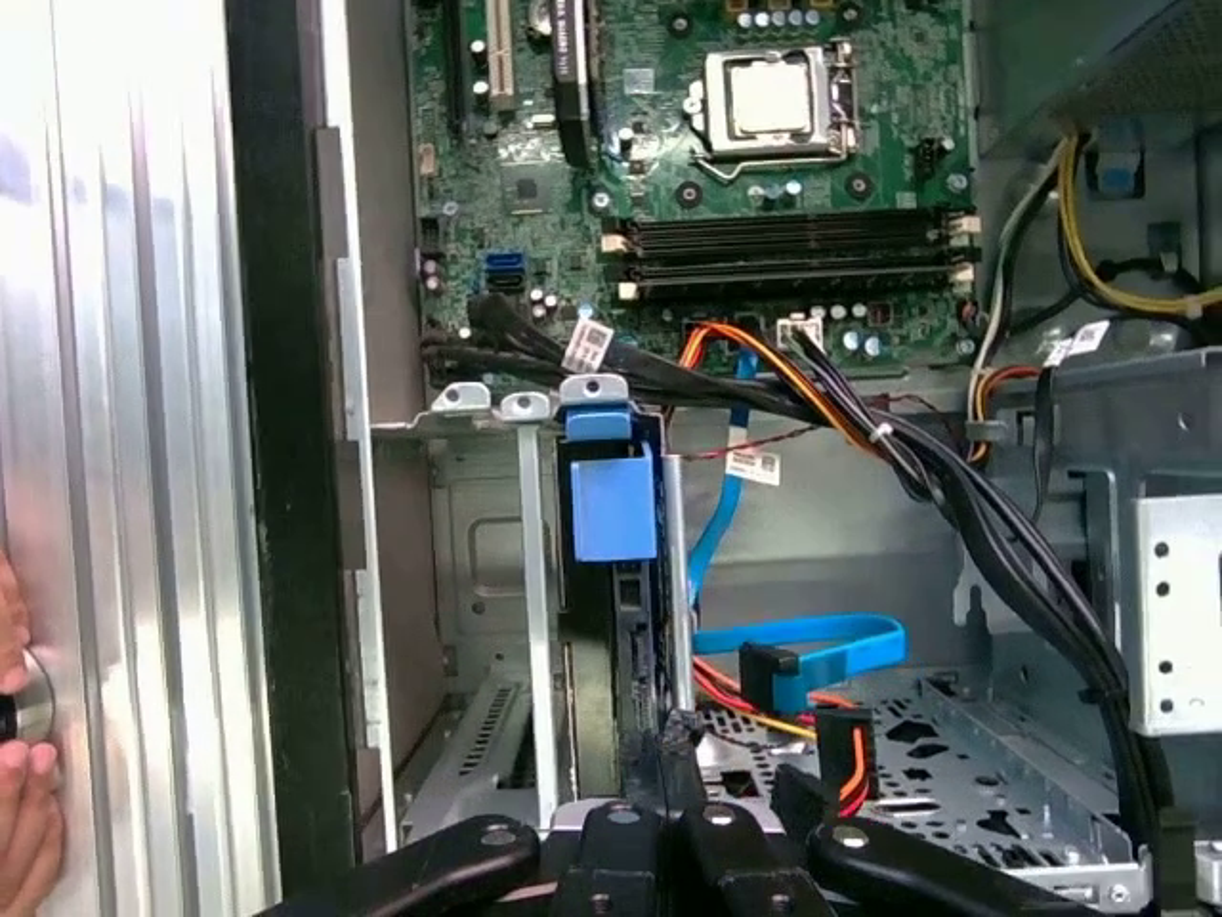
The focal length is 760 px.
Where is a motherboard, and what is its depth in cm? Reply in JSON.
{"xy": [646, 167], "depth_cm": 33.1}
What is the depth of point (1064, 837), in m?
0.22
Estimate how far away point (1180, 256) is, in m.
0.34
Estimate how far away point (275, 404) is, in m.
0.18
